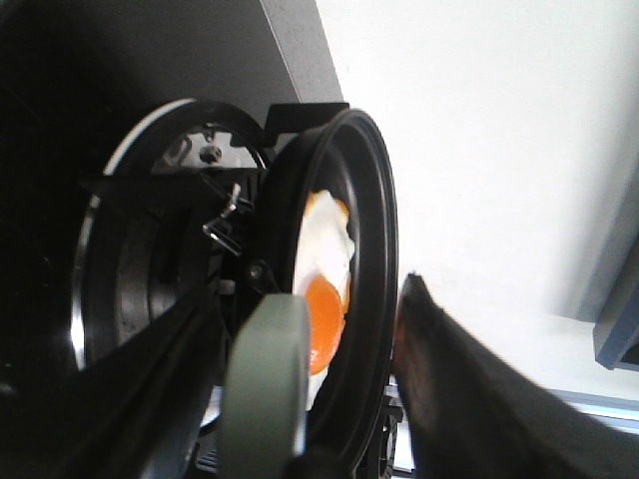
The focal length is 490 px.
I'm trying to figure out if the spot at pixel (561, 71) or the spot at pixel (530, 371) is closer to the camera. Which?
the spot at pixel (561, 71)
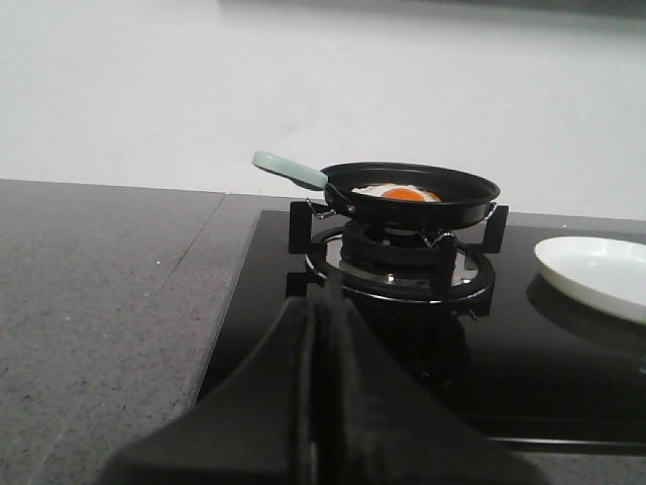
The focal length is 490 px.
I'm trying to figure out if the spot at pixel (519, 216) or the spot at pixel (335, 370) is closer to the camera. Which?
the spot at pixel (335, 370)
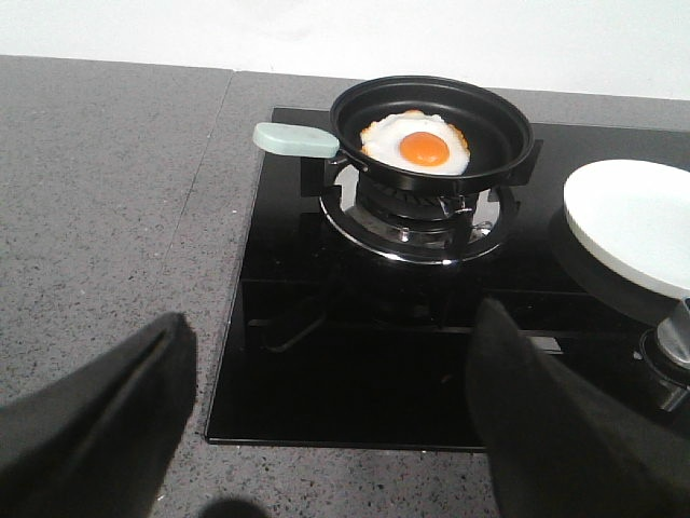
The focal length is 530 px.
I'm trying to figure out if the spot at pixel (82, 416) or the spot at pixel (378, 96) is closer to the camera. Which?
the spot at pixel (82, 416)
